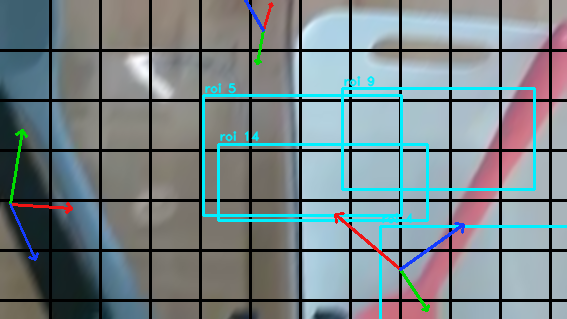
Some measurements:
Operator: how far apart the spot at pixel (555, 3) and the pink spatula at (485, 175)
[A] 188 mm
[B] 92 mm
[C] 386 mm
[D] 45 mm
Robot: [A]
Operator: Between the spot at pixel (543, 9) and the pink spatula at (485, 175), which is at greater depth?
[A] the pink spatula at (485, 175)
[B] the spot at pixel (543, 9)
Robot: [B]
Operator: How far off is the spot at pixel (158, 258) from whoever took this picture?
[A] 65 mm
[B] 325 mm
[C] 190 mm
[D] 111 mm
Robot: [B]
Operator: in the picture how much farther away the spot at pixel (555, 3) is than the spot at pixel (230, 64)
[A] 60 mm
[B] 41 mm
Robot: [A]
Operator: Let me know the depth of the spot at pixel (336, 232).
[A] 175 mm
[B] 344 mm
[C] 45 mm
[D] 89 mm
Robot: [B]
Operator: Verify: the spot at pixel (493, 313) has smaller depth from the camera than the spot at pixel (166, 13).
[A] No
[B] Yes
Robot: [B]
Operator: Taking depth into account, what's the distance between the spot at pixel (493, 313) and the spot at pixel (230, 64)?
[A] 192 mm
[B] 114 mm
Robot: [A]
